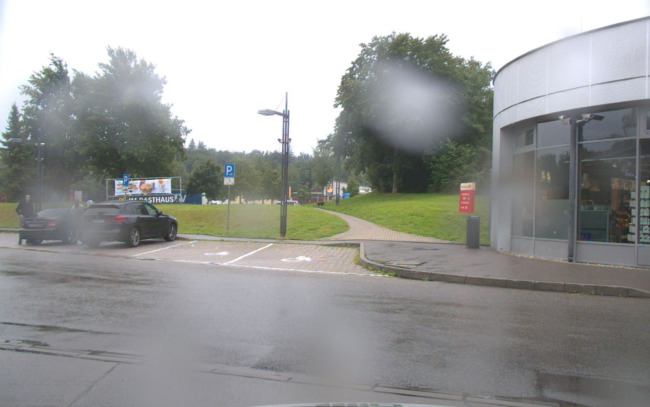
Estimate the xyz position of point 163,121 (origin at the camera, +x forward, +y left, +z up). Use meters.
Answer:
(51.22, 15.69, 7.01)

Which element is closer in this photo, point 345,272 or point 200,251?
point 345,272

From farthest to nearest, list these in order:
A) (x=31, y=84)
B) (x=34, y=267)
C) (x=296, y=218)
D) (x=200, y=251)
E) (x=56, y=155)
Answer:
1. (x=31, y=84)
2. (x=56, y=155)
3. (x=296, y=218)
4. (x=34, y=267)
5. (x=200, y=251)

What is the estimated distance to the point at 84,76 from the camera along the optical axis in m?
48.7

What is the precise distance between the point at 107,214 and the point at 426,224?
48.1 ft

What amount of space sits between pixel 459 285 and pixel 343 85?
35.3 metres

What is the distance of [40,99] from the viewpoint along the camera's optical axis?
5408cm

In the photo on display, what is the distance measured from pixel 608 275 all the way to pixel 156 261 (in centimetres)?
1121

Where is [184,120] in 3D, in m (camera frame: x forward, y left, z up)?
(54.33, 14.47, 7.50)

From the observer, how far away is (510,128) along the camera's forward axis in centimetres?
1698

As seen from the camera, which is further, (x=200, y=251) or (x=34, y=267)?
(x=34, y=267)

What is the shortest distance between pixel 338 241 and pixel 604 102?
9.97m

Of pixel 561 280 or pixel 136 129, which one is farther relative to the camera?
pixel 136 129

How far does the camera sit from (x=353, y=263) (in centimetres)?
1426

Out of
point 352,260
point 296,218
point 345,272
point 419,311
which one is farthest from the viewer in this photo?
point 296,218

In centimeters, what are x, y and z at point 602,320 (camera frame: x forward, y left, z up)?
(750, -373, -157)

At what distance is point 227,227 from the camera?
2782 centimetres

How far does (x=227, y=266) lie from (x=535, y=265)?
25.1 feet

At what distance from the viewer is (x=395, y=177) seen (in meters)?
46.6

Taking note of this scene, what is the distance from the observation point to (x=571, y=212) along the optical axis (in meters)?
13.9

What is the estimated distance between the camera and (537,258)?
1458cm

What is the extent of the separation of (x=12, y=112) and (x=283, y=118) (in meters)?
34.6

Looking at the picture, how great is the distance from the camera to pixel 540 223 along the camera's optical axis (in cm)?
1544
